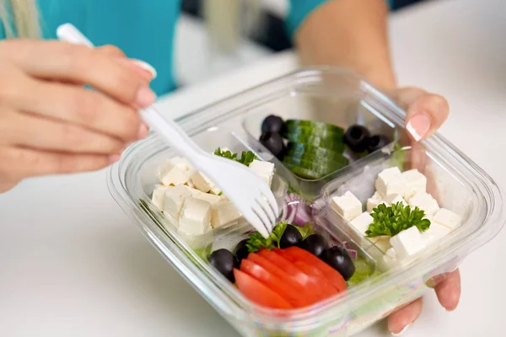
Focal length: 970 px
Q: Work out how far the white plastic fork at <205, 162> is from the red tomato slice at <274, 283>. [m] Return JSON.
A: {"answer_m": 0.076}
Q: How far is the white cheese cube at <195, 216> to the curly parsley at <395, 220>, in m? Return JSON.
A: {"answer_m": 0.117}
Q: Distance of the white plastic fork from the lens, in m? Return JSON.
A: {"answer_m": 0.528}
Q: What's the camera depth reading for the parsley sprig at <274, 237>, in m? Return JSON.
A: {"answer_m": 0.553}
Q: what's the real distance the cucumber slice at <314, 152> to the parsley sprig at <274, 237>
[m] Return JSON.
A: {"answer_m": 0.097}
Q: So is the curly parsley at <395, 220> further from the camera than 0.76 metres, would you say? Return JSON.
A: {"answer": false}
Q: Check: the red tomato slice at <274, 283> nearer than 1 metre to camera? Return JSON.
A: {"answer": true}
Q: Report the point-to-point distance between the spot at <18, 72> and the spot at <95, 185>. [m] Return JSON.
A: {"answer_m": 0.197}
